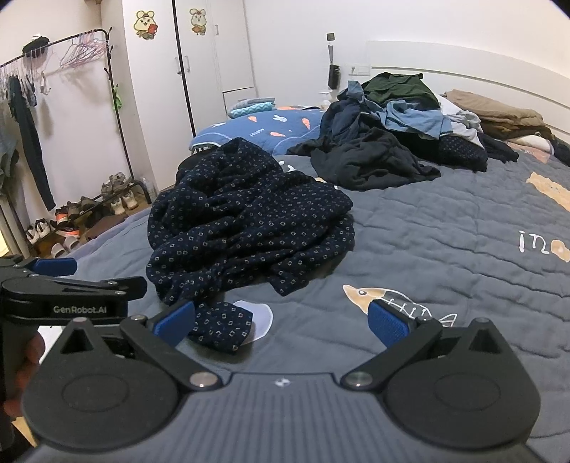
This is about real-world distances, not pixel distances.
The Euclidean distance from point [119, 345] to point [161, 124] measures 193.6 cm.
From the viewpoint of this photo, point [338, 345] is 24.4 cm away.
The Euclidean distance from point [348, 79] to point [170, 131] measures 134.6 cm.
The camera is separated from point [119, 345] by 7.2 cm.
